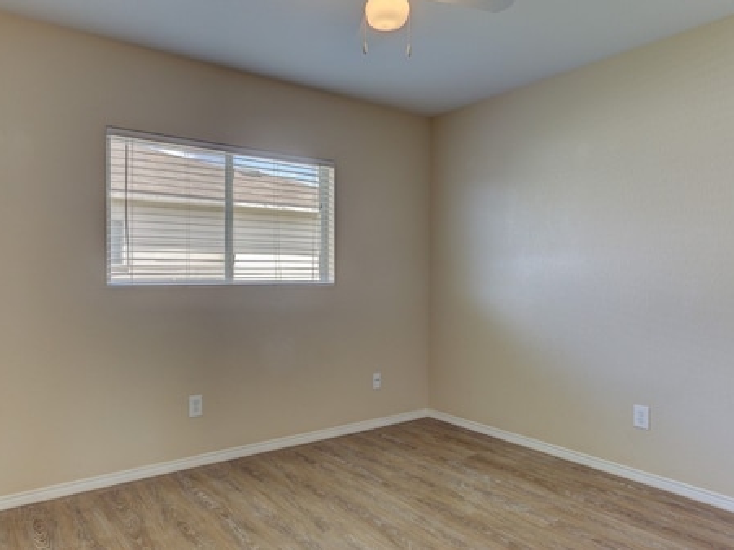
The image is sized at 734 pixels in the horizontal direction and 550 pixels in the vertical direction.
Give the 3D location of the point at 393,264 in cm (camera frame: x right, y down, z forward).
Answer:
(20, -8, 397)

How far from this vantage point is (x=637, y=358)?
2932 mm

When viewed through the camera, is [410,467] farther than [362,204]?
No

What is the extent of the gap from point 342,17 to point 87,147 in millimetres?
1470

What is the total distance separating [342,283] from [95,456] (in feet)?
6.03

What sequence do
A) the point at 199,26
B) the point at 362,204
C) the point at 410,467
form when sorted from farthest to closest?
the point at 362,204 → the point at 410,467 → the point at 199,26

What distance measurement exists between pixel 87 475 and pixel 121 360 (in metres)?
0.61

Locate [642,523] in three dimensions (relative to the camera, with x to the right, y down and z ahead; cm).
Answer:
(125, 113, 242)

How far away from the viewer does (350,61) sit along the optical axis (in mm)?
3014

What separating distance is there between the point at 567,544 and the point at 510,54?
2.49 meters

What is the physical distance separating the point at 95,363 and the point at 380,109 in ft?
8.46

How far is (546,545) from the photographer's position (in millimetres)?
2214

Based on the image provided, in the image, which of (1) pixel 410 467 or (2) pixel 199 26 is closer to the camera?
(2) pixel 199 26

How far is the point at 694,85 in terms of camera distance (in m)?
2.69

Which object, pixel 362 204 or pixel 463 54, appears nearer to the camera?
pixel 463 54

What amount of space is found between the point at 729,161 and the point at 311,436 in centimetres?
286

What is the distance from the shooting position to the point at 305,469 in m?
3.01

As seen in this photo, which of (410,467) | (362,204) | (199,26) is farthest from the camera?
(362,204)

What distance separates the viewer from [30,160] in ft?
8.12

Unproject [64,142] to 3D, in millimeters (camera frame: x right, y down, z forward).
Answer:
(-1544, -676, 2568)

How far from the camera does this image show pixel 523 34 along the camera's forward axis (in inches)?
107

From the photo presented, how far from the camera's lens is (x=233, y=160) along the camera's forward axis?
3.17m

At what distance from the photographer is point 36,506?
2456 millimetres
